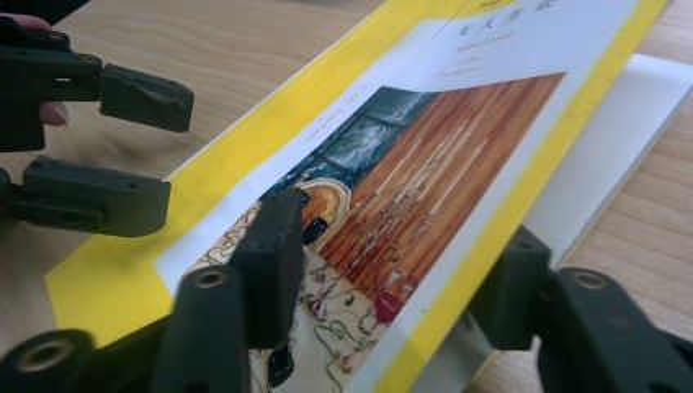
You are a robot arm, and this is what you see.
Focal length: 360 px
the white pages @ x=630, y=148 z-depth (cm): 13.3
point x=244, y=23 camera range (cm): 26.0
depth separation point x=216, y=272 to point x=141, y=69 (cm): 19.3
